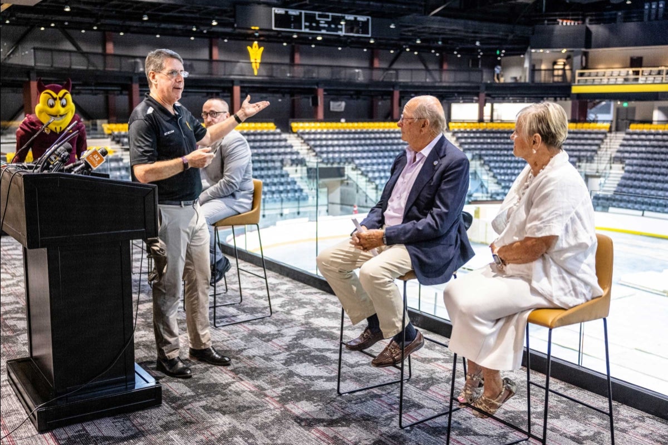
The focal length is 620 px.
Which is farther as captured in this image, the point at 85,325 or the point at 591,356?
the point at 591,356

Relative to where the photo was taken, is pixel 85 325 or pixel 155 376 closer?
pixel 85 325

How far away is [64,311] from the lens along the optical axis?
245 cm

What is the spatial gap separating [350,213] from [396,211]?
2.22 meters

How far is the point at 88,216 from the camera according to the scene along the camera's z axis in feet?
7.84

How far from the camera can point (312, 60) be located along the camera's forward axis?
21.9 metres

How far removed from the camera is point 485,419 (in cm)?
253

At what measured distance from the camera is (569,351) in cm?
315

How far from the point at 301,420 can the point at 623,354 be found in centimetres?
164

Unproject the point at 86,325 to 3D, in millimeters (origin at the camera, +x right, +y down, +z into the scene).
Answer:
(-1002, 415, 2502)

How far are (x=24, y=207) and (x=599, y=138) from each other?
1213 cm

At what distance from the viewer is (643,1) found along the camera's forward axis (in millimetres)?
4086

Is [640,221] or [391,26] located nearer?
[640,221]

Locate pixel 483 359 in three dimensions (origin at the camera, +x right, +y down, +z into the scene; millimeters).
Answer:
(510, 467, 2115)

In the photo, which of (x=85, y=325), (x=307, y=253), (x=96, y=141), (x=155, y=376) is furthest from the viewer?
(x=96, y=141)

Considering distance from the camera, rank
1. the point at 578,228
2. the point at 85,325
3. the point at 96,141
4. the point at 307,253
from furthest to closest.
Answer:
the point at 96,141 > the point at 307,253 > the point at 85,325 > the point at 578,228

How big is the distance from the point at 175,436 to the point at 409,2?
1640 cm

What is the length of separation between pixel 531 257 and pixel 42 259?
73.4 inches

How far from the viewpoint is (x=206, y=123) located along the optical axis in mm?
3992

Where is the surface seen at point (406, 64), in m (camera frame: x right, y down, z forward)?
(2.71, -5.94, 23.30)

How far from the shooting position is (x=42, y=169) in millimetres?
2516

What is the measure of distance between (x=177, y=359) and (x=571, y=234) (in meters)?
1.94

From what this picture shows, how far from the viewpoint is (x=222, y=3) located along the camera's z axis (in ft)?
50.6
